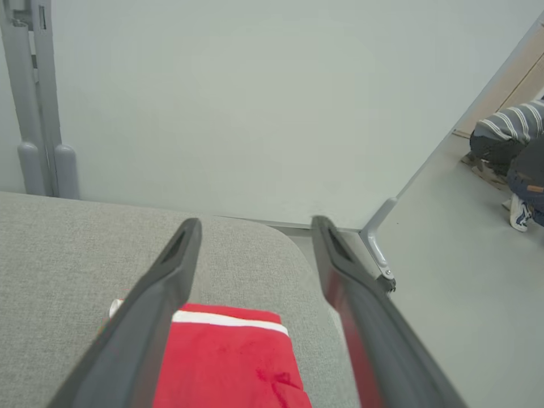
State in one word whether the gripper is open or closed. Open
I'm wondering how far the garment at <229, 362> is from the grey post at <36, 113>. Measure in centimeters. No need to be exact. 61 cm.
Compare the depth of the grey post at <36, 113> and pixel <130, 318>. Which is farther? The grey post at <36, 113>.
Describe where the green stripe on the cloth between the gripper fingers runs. The stripe is white, not green.
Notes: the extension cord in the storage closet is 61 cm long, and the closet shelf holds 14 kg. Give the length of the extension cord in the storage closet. The extension cord is 61 cm long.
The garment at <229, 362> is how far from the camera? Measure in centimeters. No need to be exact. 21 cm.
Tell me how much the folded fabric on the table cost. Can't tell from the photo.
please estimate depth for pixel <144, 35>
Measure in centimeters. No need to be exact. 48 cm.
